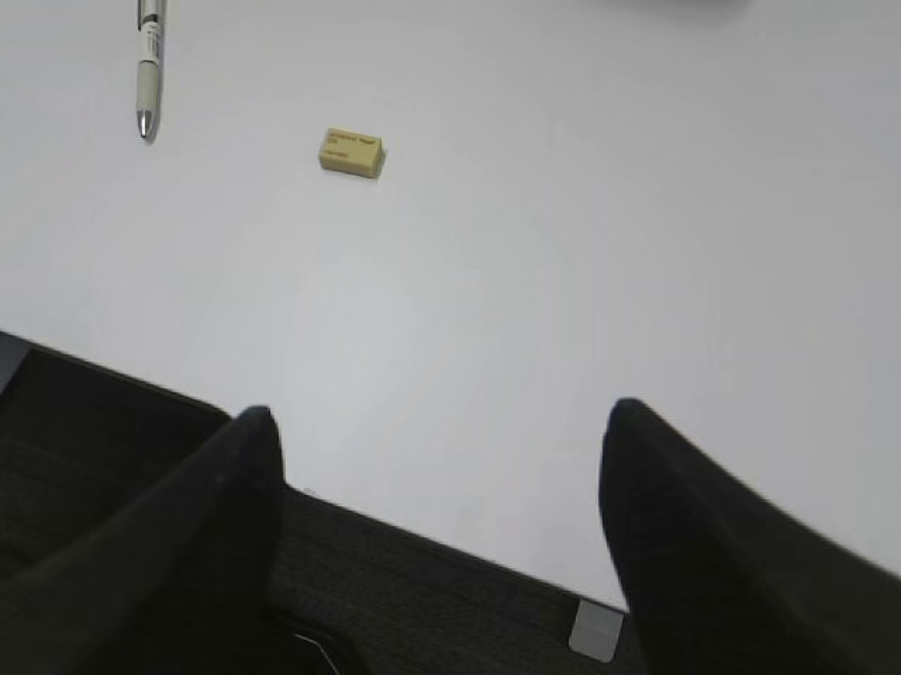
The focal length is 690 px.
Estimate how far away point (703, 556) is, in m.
0.081
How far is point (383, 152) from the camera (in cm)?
39.5
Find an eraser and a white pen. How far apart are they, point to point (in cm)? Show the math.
Eraser: at (348, 153), depth ≈ 38.2 cm
White pen: at (145, 118), depth ≈ 40.0 cm
Offset across the image ≈ 12.1 cm
Depth offset = 40.0 - 38.2 = 1.8 cm
Straight-line distance = √(offset across the image² + depth offset²) = √(12.1² + 1.8²) = 12.2 cm
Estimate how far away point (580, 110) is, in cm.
40.9
